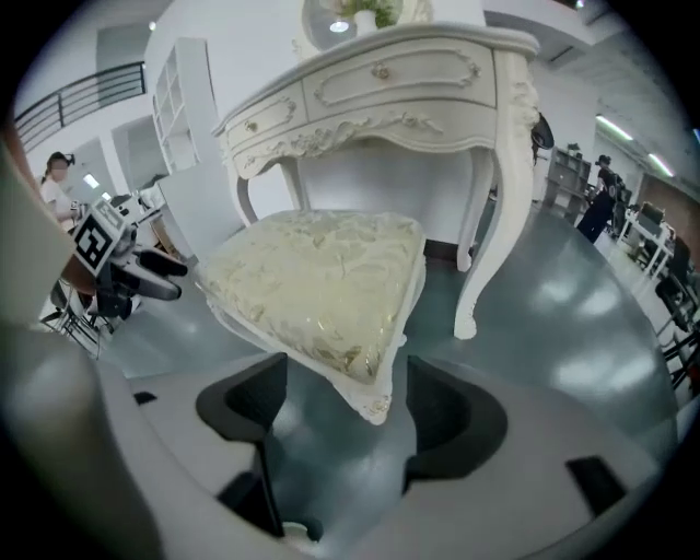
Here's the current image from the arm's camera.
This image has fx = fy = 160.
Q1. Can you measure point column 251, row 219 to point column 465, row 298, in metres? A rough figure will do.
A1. 0.88 metres

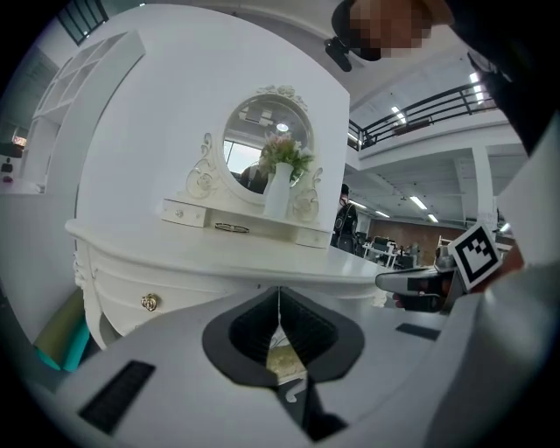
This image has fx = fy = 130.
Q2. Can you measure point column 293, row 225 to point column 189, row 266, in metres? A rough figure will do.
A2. 0.41 metres

